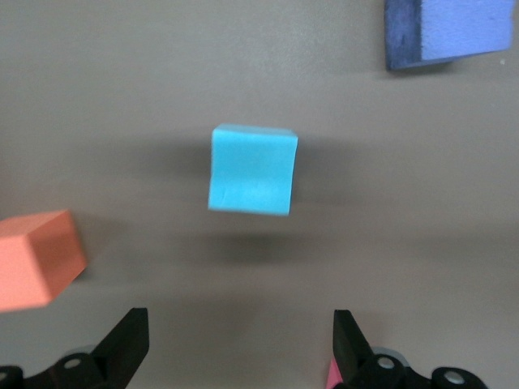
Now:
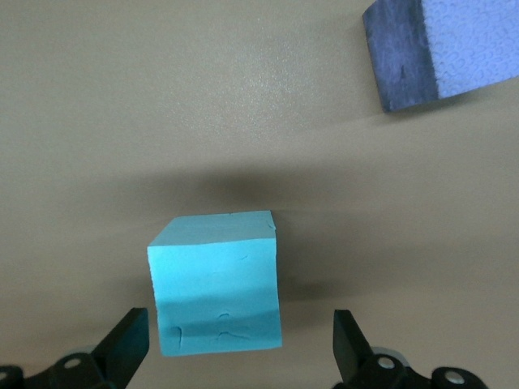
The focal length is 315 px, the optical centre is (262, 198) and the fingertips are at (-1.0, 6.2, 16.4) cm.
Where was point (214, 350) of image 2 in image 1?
[244, 207]
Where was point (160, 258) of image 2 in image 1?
[221, 138]
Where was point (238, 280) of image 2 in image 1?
[267, 163]
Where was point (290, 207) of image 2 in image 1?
[306, 130]
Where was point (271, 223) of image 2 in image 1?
[293, 133]
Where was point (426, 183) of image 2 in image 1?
[408, 129]
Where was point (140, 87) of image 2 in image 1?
[212, 20]
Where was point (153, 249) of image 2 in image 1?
[217, 131]
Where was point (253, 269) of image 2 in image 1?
[279, 156]
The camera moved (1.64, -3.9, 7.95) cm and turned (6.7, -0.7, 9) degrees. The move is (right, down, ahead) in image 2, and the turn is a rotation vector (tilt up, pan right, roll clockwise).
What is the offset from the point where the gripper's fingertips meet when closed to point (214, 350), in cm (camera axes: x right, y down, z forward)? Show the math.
Match in image 1: (244, 207)
Lens distortion: small
Corrected for the turn = (244, 207) rotated by (-6.7, 0.7, -9) degrees = (252, 246)
Shift in y = 246 - 350 = -104 px
Pixels from centre = 246 - 198 = 48 px
Depth = (focal length × move down - pixels from centre × move ahead) / shift = (315 × (-3.9) - 48 × 7.95) / (-104) = (-1228.5 - 381.6) / (-104) = -1610.1 / (-104) = 15.5 cm
Right of the camera = (x - centre x) × depth / focal length = (214 - 262) × 15.5 / 315 = -2.4 cm
Down from the camera = (y - centre y) × depth / focal length = (350 - 198) × 15.5 / 315 = 7.5 cm
Offset = (right, down, depth) - fingertips = (-2.4, 7.5, 15.5) - (-1.0, 6.2, 16.4) = (-1.4, 1.3, -0.9) cm
Between the fingers? maybe
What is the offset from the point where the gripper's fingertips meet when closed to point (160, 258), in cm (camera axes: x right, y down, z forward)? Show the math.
Match in image 1: (221, 138)
Lens distortion: small
Corrected for the turn = (221, 138) rotated by (-6.7, 0.7, -9) degrees = (220, 182)
Shift in y = 182 - 258 = -76 px
Pixels from centre = 182 - 198 = -16 px
Depth = (focal length × move down - pixels from centre × move ahead) / shift = (315 × (-3.9) - (-16) × 7.95) / (-76) = (-1228.5 - (-127.2)) / (-76) = -1101.3 / (-76) = 14.5 cm
Right of the camera = (x - centre x) × depth / focal length = (160 - 262) × 14.5 / 315 = -4.7 cm
Down from the camera = (y - centre y) × depth / focal length = (258 - 198) × 14.5 / 315 = 2.8 cm
Offset = (right, down, depth) - fingertips = (-4.7, 2.8, 14.5) - (-1.0, 6.2, 16.4) = (-3.7, -3.4, -1.9) cm
Between the fingers? no
